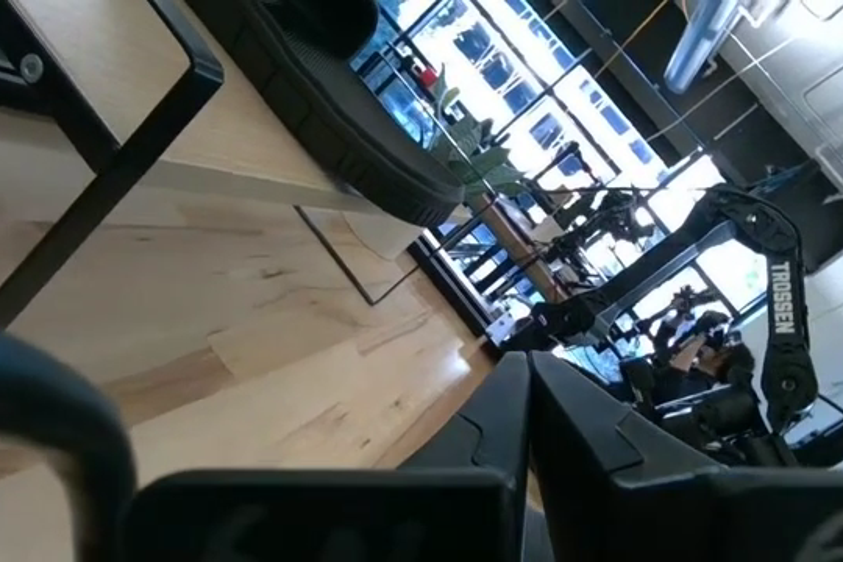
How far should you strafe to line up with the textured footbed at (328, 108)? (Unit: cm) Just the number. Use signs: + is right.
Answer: -8.0
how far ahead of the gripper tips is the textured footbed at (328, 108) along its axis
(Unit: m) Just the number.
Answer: 0.138
